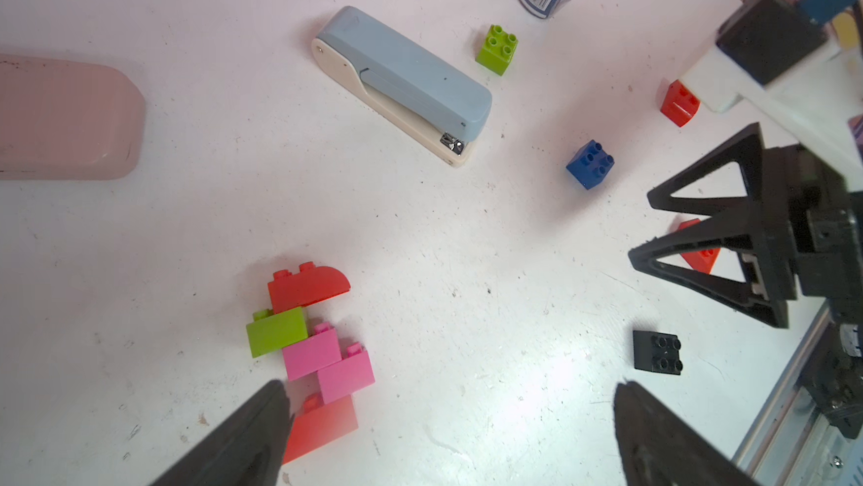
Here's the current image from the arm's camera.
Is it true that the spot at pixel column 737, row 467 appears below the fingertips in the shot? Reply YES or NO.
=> YES
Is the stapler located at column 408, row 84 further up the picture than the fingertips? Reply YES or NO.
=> YES
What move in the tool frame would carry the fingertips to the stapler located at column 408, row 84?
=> left: 2.8 centimeters, then up: 5.7 centimeters, then forward: 19.6 centimeters
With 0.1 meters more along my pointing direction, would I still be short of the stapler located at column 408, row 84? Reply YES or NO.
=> YES
